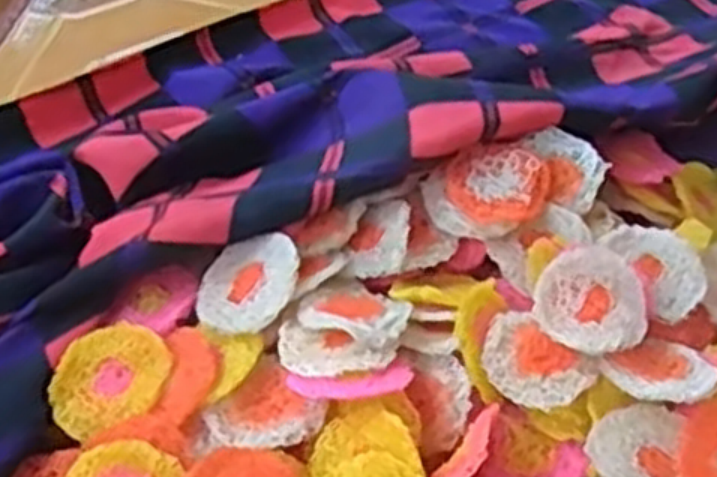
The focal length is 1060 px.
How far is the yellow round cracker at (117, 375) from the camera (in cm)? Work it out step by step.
Edge pixels: (50, 407), (168, 347)
Real size ≈ 7.5 cm
Size in the image = √((168 − 50)² + (407 − 347)²) = 132 px
Distance = focal length × real size / size in the image = 1060 × 7.5 / 132 = 60.2 cm
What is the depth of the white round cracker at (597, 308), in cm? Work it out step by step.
Edge pixels: (533, 300), (646, 300)
Real size ≈ 6.4 cm
Size in the image = 646 − 533 = 113 px
Distance = focal length × real size / size in the image = 1060 × 6.4 / 113 = 60.0 cm
